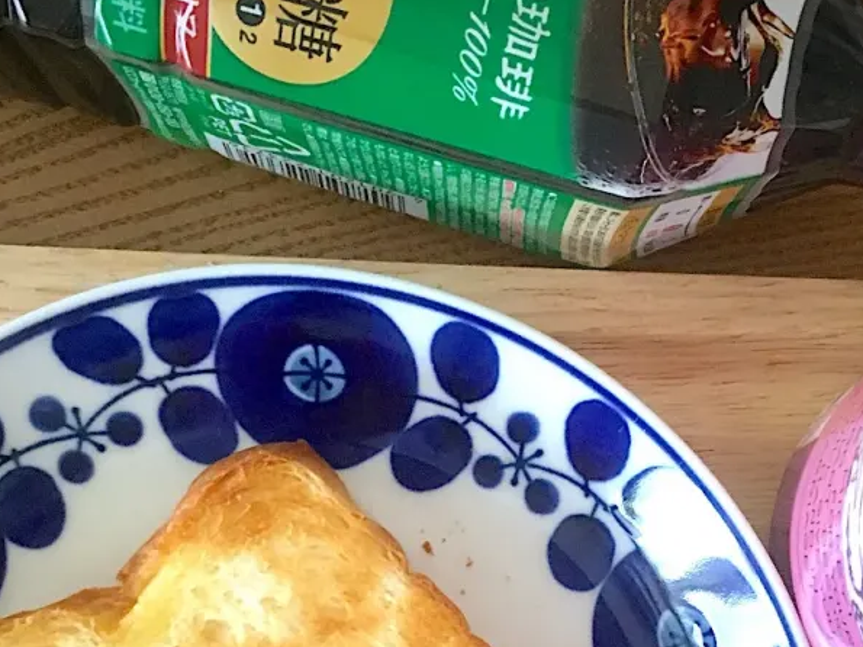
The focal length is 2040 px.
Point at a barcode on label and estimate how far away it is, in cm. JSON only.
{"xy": [319, 177], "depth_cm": 34.7}
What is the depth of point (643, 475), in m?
0.340
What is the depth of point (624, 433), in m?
0.338
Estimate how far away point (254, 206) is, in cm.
36.2
